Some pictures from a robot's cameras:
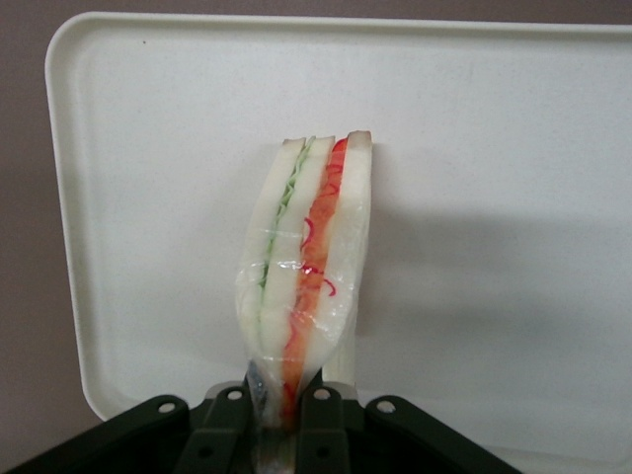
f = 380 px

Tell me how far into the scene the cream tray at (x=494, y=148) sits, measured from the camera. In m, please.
0.205
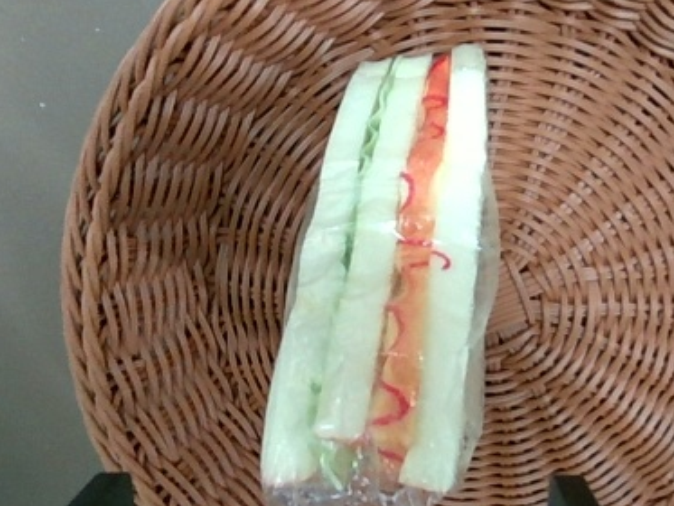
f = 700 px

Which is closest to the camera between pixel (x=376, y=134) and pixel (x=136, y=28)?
pixel (x=376, y=134)
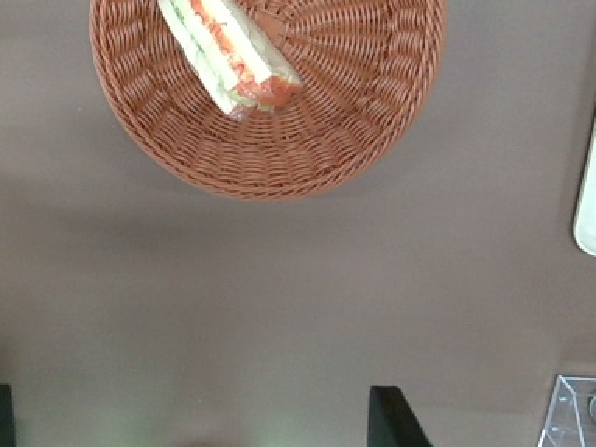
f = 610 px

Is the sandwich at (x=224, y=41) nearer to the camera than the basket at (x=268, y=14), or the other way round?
sandwich
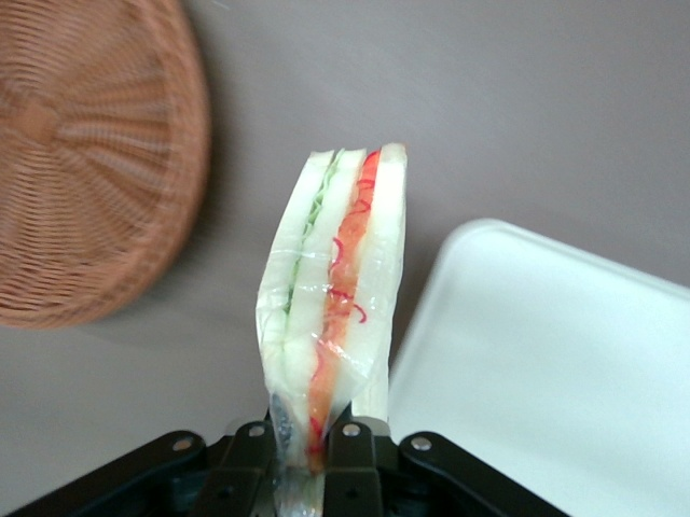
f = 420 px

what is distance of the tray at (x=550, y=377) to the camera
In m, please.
0.319
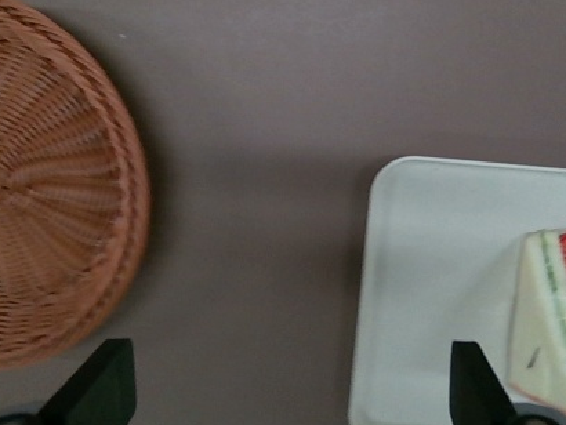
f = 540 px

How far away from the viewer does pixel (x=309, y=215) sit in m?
0.449
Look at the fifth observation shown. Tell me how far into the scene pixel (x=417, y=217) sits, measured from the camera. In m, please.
0.439
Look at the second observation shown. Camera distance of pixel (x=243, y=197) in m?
0.277
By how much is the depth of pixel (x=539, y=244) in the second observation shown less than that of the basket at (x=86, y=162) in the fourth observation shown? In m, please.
0.052
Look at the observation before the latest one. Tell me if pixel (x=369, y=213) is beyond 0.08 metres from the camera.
Yes.
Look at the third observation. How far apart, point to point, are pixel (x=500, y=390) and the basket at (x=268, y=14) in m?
0.487
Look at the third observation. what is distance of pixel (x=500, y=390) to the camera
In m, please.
0.712
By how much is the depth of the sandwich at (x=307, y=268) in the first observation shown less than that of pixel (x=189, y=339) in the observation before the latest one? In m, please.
0.203
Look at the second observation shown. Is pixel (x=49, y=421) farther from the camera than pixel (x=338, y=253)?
Yes.
